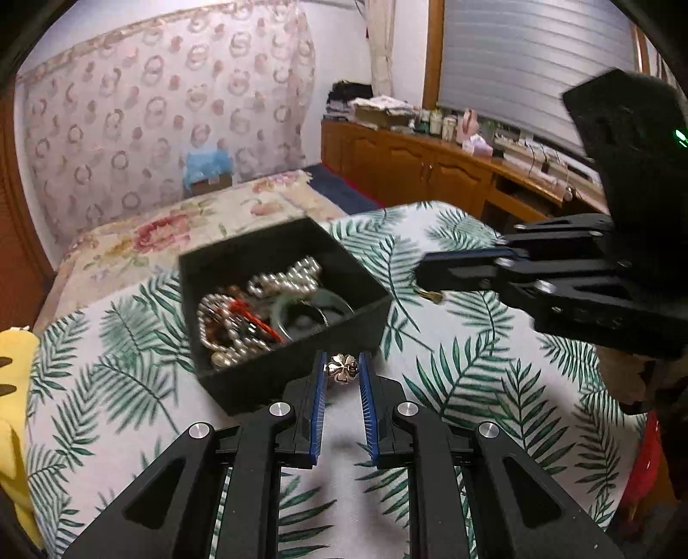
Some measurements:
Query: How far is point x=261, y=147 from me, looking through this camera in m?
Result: 1.746 m.
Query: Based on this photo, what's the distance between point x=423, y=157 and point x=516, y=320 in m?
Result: 1.361 m.
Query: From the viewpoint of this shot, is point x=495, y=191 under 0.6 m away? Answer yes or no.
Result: No.
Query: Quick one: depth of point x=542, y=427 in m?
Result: 0.148 m.
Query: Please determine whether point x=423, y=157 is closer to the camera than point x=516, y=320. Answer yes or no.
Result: No.
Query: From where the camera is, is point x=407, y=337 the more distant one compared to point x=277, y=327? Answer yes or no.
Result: Yes.
